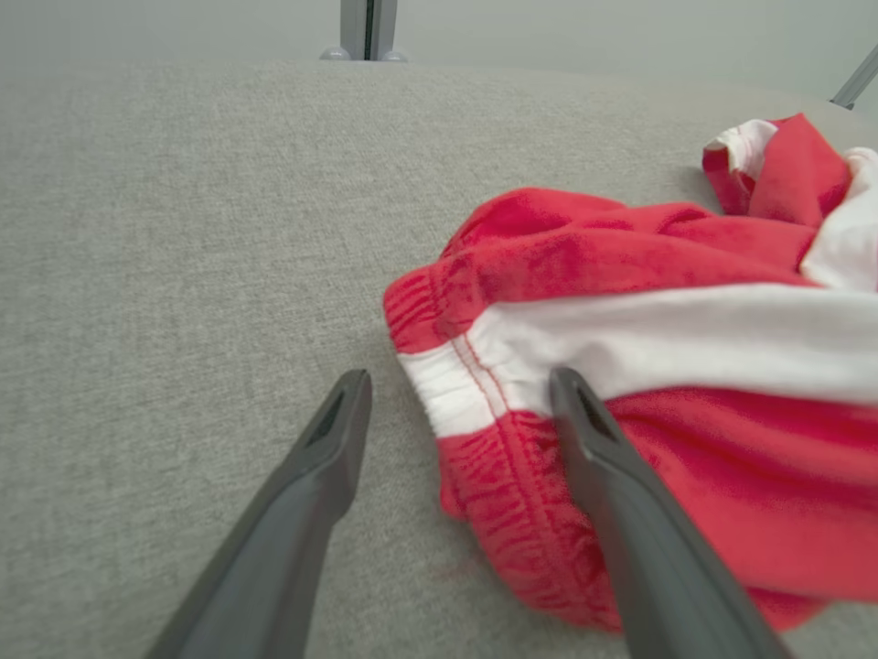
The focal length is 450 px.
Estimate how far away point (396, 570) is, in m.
0.101
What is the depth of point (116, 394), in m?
0.107
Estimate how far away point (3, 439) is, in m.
0.096
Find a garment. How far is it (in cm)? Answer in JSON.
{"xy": [824, 381], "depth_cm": 9.3}
